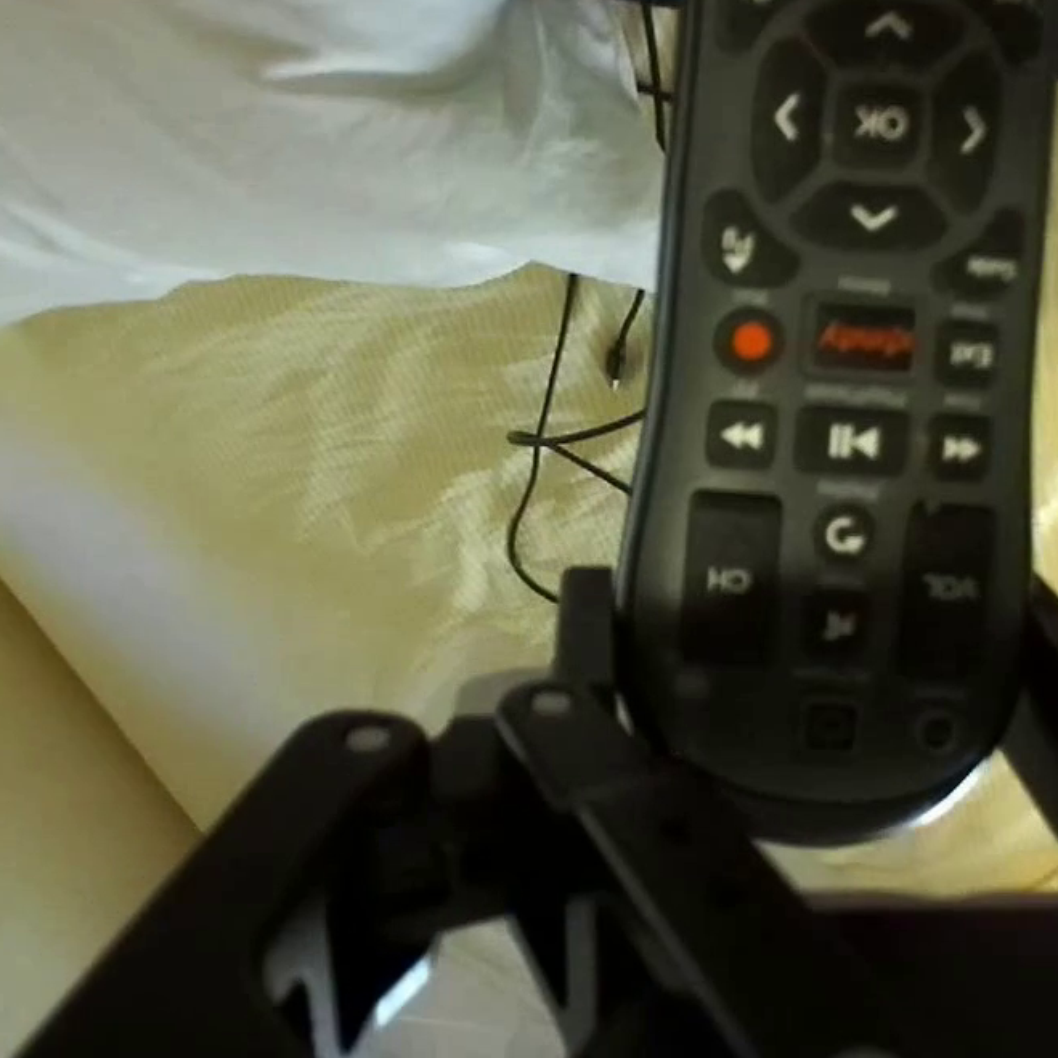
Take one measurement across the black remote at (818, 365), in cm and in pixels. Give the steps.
True size ≈ 4.4 cm
Endpoints: (654, 356), (1030, 378)
Apparent size = √((1030 − 654)² + (378 − 356)²) = 377 px
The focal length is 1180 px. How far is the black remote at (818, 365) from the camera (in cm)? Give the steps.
Distance from the camera = focal length × true size ÷ apparent size = 1180 × 4.4 ÷ 377 = 13.8 cm
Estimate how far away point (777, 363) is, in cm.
13.6
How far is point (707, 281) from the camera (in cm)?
13.7
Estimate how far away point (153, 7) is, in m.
0.481
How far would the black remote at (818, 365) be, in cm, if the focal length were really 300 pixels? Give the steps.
Distance from the camera = focal length × true size ÷ apparent size = 300 × 4.4 ÷ 377 = 3.5 cm
